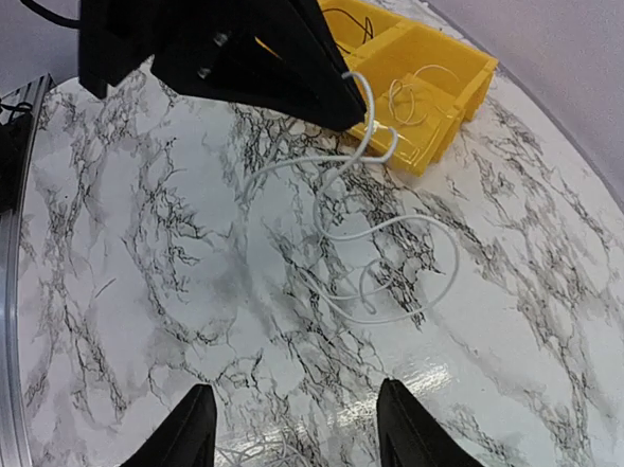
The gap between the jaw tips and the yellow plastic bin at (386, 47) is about 38 cm.
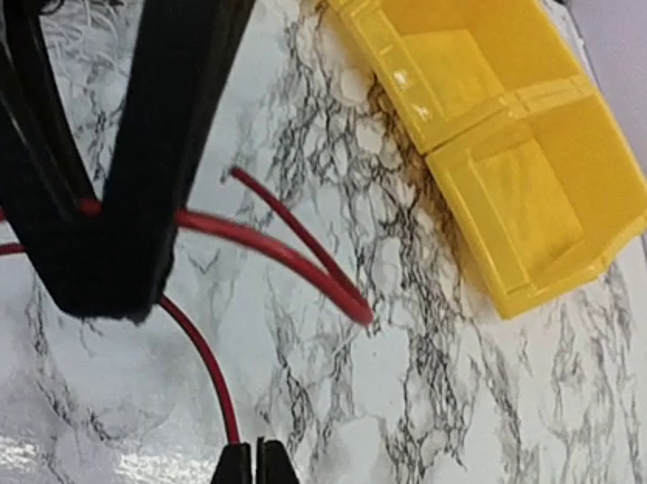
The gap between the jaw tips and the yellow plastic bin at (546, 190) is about 41 cm.
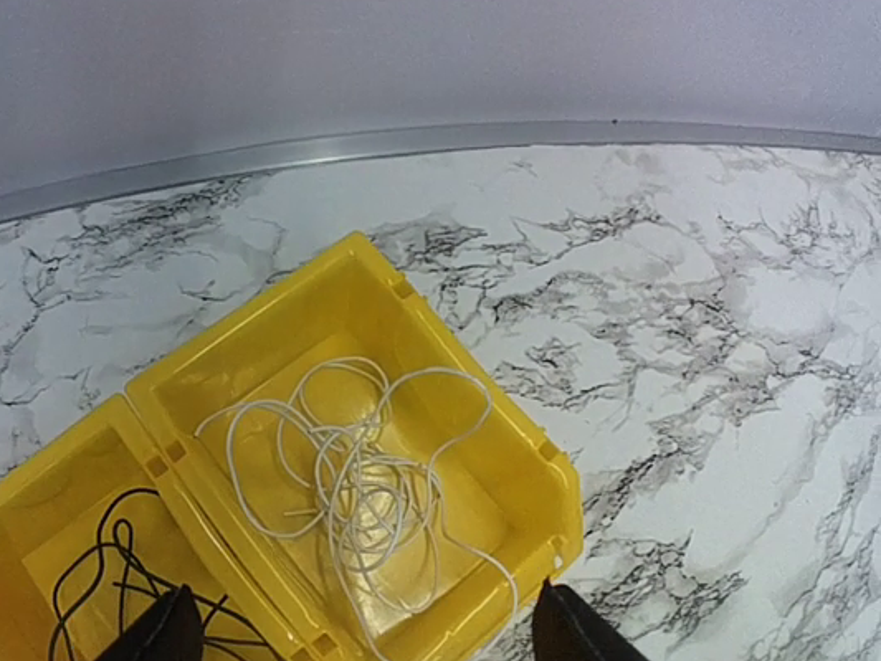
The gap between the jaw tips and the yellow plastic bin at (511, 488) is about 17 cm.
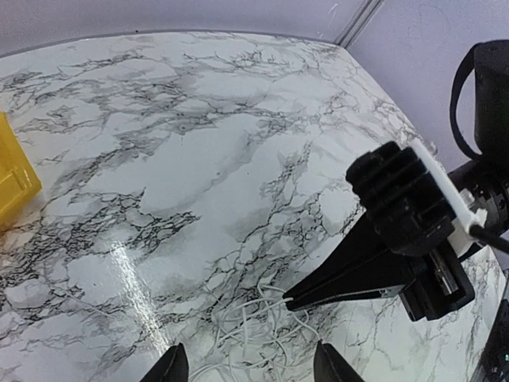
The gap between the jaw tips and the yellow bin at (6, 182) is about 21 cm.
